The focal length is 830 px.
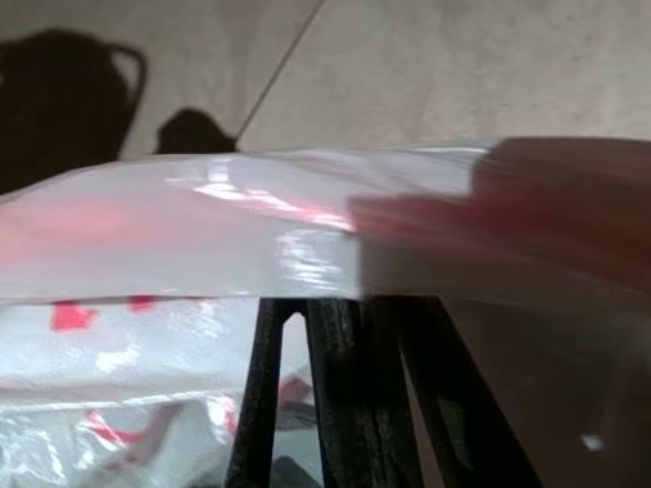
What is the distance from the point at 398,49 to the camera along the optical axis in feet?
1.538

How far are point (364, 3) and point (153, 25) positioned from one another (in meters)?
0.139

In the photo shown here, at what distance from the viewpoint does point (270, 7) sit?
0.501 m

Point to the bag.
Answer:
(31,266)

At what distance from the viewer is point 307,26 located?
49.1 cm

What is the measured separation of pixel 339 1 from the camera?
48.7cm

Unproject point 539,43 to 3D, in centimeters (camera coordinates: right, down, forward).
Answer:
(11.1, -10.5, 44.5)

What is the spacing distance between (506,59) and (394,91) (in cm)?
6.1

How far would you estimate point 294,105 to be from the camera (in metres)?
0.482

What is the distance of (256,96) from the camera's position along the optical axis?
492mm

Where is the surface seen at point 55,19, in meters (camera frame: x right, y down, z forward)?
(-0.183, -0.151, 0.553)

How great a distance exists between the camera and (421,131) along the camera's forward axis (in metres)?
0.455

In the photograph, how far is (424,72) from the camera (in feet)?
1.515
